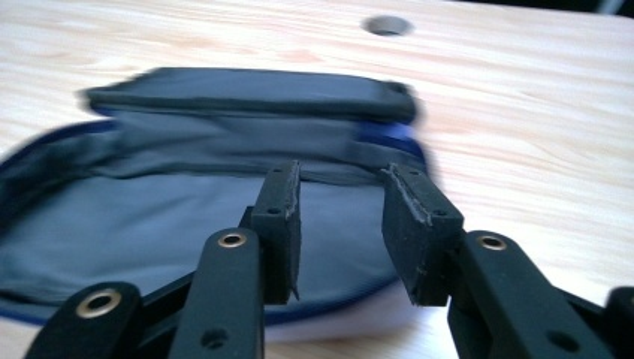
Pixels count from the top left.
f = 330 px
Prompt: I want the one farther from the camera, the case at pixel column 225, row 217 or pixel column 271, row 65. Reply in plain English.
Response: Of the two, the case at pixel column 225, row 217 and pixel column 271, row 65, the farther is pixel column 271, row 65.

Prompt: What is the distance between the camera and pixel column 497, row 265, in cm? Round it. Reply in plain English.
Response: Measured from the camera, pixel column 497, row 265 is 6 centimeters away.

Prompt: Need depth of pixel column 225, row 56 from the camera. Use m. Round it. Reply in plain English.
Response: Pixel column 225, row 56 is at a depth of 0.31 meters.

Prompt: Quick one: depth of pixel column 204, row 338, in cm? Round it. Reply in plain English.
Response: The camera sees pixel column 204, row 338 at a depth of 5 centimeters.

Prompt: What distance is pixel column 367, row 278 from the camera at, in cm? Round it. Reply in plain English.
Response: The estimated depth of pixel column 367, row 278 from the camera is 16 centimeters.

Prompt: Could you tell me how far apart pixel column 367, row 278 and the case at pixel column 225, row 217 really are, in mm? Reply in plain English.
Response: The straight-line distance between pixel column 367, row 278 and the case at pixel column 225, row 217 is 86 millimeters.

